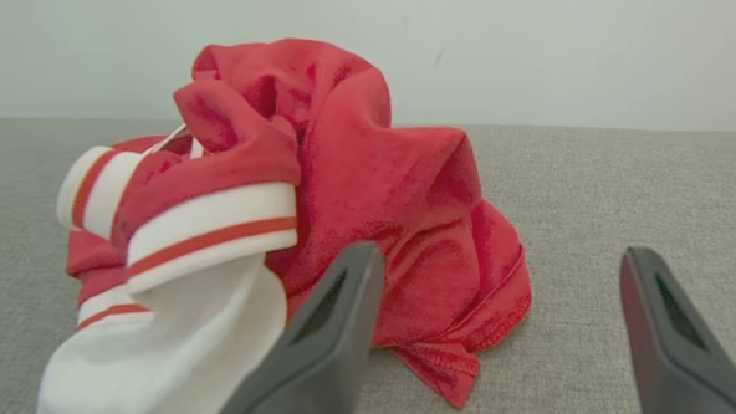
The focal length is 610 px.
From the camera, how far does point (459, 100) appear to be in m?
0.625

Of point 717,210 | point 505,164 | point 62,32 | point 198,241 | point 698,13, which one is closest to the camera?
point 198,241

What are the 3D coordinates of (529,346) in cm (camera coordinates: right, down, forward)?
(6.1, 5.4, 23.0)

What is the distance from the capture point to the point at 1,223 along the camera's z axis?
0.359m

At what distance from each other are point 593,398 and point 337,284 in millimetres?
146

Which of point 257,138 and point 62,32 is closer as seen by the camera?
point 257,138

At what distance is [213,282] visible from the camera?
165mm

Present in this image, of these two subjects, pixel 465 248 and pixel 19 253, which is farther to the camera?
pixel 19 253

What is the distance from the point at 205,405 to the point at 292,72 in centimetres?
10.7

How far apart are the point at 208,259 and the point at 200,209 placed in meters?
0.012

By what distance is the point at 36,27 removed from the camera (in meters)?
0.708

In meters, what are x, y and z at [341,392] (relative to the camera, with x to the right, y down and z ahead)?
(-0.003, 0.025, 0.087)

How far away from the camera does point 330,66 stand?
219 mm

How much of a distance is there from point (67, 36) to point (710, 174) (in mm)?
650

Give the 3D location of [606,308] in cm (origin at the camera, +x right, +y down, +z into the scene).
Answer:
(9.7, 4.3, 24.0)

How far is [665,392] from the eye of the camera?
0.077 m

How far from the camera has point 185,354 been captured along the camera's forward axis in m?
0.167

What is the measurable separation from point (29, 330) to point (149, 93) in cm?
47.5

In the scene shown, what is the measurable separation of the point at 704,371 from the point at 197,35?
656 mm

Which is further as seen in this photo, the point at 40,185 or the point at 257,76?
the point at 40,185

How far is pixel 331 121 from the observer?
0.637ft

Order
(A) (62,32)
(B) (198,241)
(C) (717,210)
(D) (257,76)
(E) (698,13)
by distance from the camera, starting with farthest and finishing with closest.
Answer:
(A) (62,32) > (E) (698,13) > (C) (717,210) > (D) (257,76) > (B) (198,241)

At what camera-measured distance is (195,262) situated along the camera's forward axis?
15.4cm
